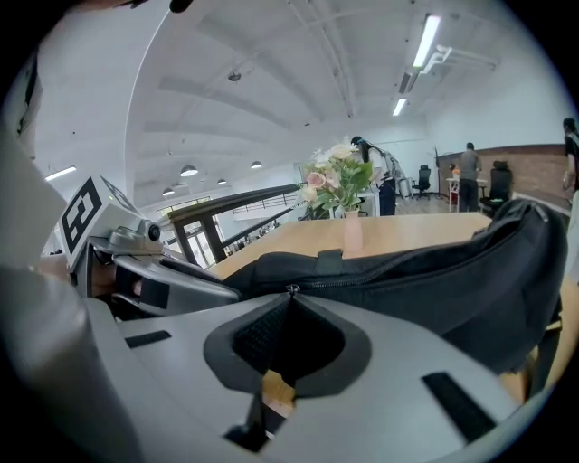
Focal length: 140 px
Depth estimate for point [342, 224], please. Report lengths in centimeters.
66.2
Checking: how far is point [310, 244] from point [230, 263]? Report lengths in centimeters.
33.0
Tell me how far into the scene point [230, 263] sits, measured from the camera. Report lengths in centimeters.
51.2
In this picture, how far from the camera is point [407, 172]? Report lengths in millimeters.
3828
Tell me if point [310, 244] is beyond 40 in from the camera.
nope
